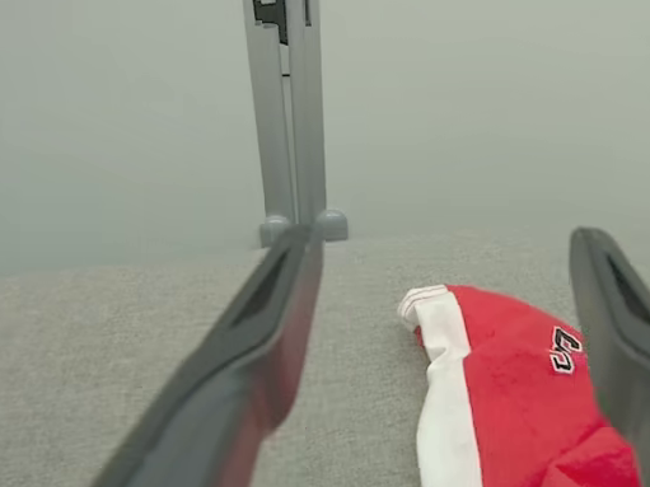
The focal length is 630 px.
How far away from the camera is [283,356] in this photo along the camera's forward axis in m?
0.09

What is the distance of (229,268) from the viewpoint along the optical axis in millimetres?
431

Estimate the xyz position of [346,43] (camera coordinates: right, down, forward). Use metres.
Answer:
(0.026, -0.228, 0.702)

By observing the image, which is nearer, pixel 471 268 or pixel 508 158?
pixel 471 268

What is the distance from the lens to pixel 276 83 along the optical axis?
2.343ft

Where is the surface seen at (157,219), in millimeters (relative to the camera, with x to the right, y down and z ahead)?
(-194, -30, 772)

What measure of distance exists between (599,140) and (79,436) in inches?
29.13

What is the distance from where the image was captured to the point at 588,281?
9.1 centimetres

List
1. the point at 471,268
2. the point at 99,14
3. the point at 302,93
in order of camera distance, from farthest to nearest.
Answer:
the point at 302,93 > the point at 99,14 > the point at 471,268

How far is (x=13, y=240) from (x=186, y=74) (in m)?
0.28

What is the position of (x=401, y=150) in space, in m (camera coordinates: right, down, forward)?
(0.097, -0.117, 0.773)

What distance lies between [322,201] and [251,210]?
0.09 m

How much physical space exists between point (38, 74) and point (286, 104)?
25.3 centimetres

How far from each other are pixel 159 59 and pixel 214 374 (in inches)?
26.11

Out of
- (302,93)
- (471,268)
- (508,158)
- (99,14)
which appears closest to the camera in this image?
(471,268)

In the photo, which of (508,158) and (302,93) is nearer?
(302,93)

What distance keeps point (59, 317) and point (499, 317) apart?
253 millimetres

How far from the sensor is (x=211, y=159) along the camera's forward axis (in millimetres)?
747

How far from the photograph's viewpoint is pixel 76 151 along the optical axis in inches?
28.40

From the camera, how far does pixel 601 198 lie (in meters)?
0.85

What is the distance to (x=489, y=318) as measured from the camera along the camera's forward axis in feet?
0.99

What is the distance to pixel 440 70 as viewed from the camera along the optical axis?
28.75 inches

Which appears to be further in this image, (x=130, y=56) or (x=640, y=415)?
(x=130, y=56)
